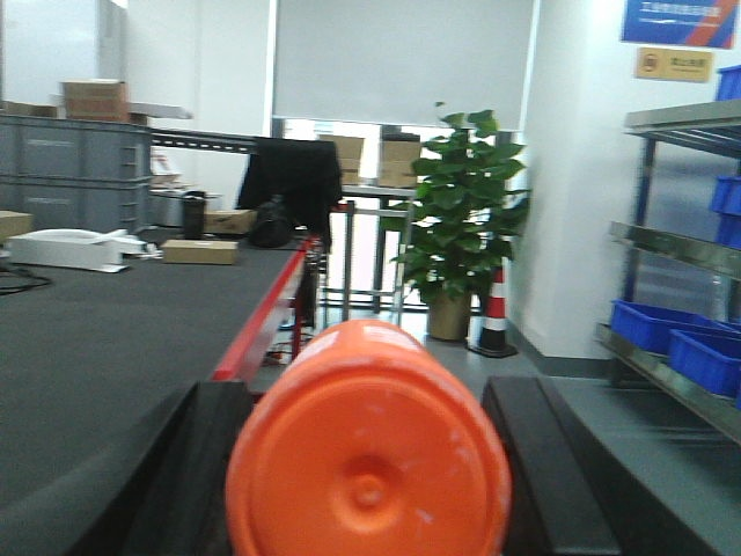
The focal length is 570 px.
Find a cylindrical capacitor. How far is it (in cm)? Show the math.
Pixel: (368, 465)
Endpoints: (237, 437), (498, 437)
Apparent span = 498 − 237 = 261 px
Real span ≈ 4.1 cm
Depth = focal length × real span / apparent span = 570 × 4.1 / 261 = 9.0 cm
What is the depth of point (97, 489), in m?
0.079
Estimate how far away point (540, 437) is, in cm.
9.4
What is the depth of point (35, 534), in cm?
6.8
